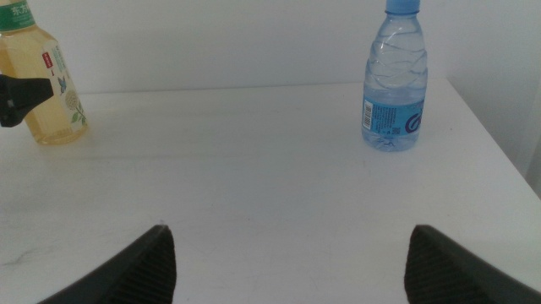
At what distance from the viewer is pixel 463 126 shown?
1.576 ft

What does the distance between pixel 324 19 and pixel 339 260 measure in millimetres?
387

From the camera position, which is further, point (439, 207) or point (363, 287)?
point (439, 207)

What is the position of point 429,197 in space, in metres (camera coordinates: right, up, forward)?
(0.158, -0.042, 0.368)

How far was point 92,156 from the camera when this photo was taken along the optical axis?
1.570ft

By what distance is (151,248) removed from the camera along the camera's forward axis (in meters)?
0.100

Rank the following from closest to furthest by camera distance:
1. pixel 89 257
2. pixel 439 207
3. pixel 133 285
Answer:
1. pixel 133 285
2. pixel 89 257
3. pixel 439 207

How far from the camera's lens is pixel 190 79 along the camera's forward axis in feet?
2.100

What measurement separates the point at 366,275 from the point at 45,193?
0.342 meters

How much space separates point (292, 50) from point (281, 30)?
3.5 centimetres

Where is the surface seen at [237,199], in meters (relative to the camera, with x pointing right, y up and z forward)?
(-0.027, -0.046, 0.384)

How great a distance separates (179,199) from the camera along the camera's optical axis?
0.390 m

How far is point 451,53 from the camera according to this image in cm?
58.2

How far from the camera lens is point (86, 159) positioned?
473 mm

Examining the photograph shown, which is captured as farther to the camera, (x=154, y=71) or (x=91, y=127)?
(x=154, y=71)

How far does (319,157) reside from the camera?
17.32 inches

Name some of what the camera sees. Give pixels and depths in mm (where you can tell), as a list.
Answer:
- water bottle (394, 84)
- yellow bottle (53, 116): 488 mm

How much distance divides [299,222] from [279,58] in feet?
1.103
